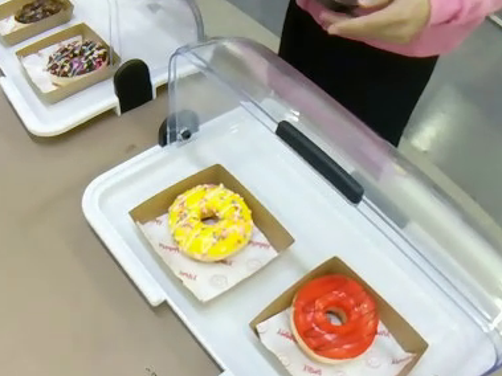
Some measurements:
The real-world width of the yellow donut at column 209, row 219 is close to nine centimetres.
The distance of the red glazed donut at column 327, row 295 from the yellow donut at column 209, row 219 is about seventeen centimetres.
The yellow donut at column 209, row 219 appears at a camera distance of fifty-five centimetres.
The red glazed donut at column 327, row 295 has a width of nine centimetres.
